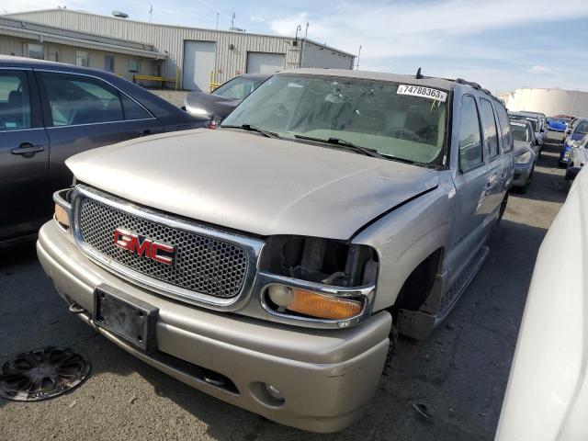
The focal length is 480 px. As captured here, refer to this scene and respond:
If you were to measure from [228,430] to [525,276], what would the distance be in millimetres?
4011

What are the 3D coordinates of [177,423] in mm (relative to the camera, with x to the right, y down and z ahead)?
(-579, 1010, 2383)

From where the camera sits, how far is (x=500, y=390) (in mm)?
3002

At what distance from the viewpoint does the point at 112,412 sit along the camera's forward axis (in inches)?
95.0

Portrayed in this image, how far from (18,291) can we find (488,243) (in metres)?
5.10

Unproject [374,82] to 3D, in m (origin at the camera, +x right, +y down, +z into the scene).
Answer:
(0.59, -1.01, 3.49)

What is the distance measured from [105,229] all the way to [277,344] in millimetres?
1123

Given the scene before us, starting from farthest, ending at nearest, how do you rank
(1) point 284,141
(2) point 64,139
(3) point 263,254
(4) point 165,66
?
(4) point 165,66 > (2) point 64,139 > (1) point 284,141 > (3) point 263,254

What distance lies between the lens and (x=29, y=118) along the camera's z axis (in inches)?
152

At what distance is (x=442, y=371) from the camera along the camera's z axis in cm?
313

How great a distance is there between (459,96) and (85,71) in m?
3.29

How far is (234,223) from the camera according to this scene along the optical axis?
1.97m

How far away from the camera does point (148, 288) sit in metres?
2.18

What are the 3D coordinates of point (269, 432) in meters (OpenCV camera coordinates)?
(-0.12, 1.06, 2.39)

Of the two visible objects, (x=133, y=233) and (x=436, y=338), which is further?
(x=436, y=338)

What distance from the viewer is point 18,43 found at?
26266 mm

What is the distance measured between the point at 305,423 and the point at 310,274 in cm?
62

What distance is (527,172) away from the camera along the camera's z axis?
32.7ft

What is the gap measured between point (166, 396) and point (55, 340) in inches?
35.6

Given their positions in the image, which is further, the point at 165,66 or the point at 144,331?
the point at 165,66

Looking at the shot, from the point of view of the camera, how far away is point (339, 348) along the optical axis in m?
1.86

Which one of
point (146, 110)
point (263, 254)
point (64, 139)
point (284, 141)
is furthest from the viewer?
point (146, 110)

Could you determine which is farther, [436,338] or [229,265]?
[436,338]
